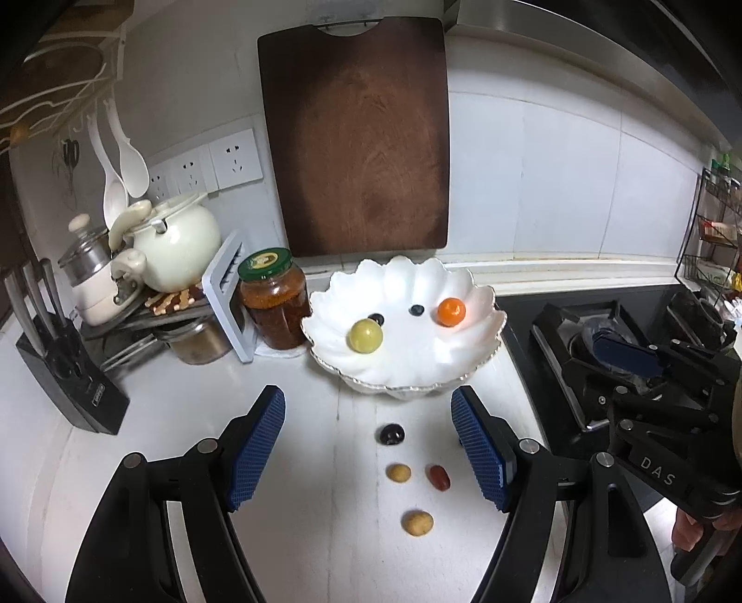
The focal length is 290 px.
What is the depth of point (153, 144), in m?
0.33
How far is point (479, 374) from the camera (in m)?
0.37
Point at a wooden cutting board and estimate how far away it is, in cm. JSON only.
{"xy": [356, 109], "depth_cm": 32.3}
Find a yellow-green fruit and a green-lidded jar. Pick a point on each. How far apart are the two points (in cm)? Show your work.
Yellow-green fruit: pixel (364, 336), depth ≈ 39.2 cm
Green-lidded jar: pixel (274, 285), depth ≈ 37.0 cm
Gap across the image ≈ 14.0 cm
Depth gap = 39.2 − 37.0 = 2.2 cm
Distance = √(gap across the image² + depth gap²) = √(14.0² + 2.2²) = 14.2 cm
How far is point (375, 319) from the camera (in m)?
0.43
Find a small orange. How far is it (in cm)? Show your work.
Position in the image: (452, 311)
Edges: (451, 297), (451, 326)
Apparent size = 326 − 297 = 29 px
Real size ≈ 4.4 cm
Distance = focal length × real size / apparent size = 290 × 4.4 / 29 = 44.0 cm
